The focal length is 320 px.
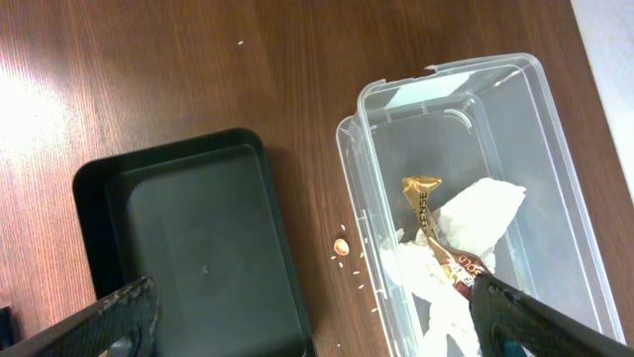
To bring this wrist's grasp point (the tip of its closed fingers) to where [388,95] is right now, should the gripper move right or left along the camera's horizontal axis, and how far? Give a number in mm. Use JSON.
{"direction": "right", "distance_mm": 70}

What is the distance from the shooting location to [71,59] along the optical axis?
13.99 inches

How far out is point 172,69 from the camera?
368mm

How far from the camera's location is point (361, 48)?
0.400 meters

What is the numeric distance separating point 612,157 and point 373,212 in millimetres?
348

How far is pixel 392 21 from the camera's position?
410 mm

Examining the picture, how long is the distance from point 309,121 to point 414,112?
13.0cm

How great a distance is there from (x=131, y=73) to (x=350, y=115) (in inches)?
10.07

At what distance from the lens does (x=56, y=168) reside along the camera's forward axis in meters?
0.342

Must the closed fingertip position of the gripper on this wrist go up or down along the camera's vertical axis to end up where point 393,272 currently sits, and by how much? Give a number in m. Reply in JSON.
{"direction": "down", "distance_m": 0.068}

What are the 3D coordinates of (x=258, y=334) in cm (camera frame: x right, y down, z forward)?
(-6.6, 16.9, 35.0)

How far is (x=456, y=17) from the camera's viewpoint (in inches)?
16.63

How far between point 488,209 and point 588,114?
0.735 feet

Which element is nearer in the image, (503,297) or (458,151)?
(503,297)

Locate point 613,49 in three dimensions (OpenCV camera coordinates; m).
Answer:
(0.371, -0.164, 0.401)

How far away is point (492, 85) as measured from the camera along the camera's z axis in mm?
362

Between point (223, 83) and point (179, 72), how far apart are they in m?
0.051

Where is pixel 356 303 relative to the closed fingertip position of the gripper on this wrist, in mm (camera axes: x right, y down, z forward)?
(44, 109, 273)

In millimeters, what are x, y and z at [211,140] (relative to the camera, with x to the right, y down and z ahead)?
(-113, -42, 342)

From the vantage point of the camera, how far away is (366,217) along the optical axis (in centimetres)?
37.5

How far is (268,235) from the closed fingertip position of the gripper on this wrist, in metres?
0.273

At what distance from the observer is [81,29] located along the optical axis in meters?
0.360

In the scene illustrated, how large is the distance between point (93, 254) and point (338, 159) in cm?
27.3

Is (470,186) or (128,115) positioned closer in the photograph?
(128,115)

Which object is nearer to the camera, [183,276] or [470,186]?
[183,276]
